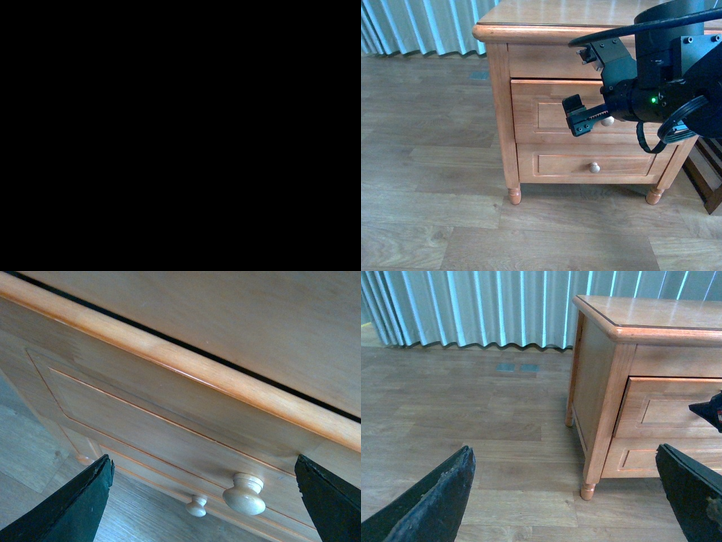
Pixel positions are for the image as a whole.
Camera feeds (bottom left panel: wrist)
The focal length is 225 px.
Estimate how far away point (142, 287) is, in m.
0.071
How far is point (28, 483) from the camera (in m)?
0.420
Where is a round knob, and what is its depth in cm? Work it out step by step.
Location: (243, 494)
Edges: (238, 512), (256, 476)
Apparent size = sqrt((256 - 238)**2 + (512 - 476)**2) = 40 px
Real size ~ 2.3 cm
Depth = focal length * real size / apparent size = 225 * 2.3 / 40 = 12.9 cm
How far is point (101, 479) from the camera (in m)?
0.087
